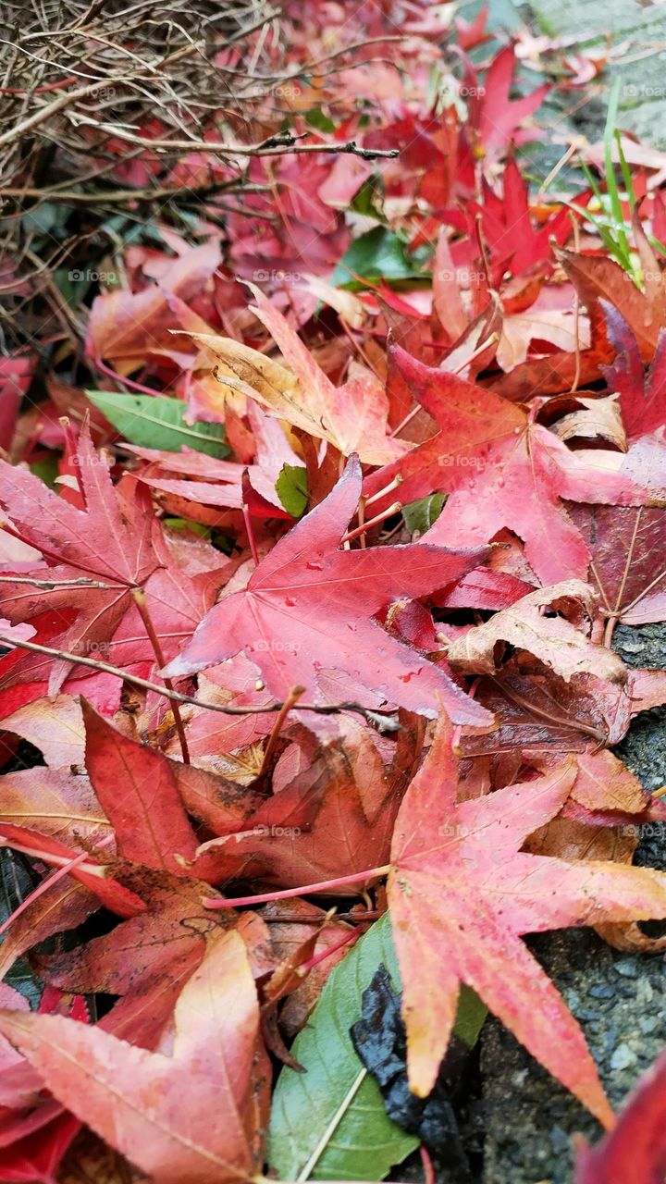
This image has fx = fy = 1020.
Tell me the distance from the viewpoint to the autumn leaf at x=334, y=613.
Answer: 36.6 centimeters from the camera.
What is the longest dimension of the leaf stem at x=296, y=892?
Answer: About 6.0 centimeters, I think.
Let me know the depth of the leaf stem at x=296, y=892.
Answer: Roughly 32.6 centimeters.
Estimate the real-world distance between the leaf stem at x=296, y=892 and the autumn leaf at x=334, y=613.
Answer: 9.8 centimeters
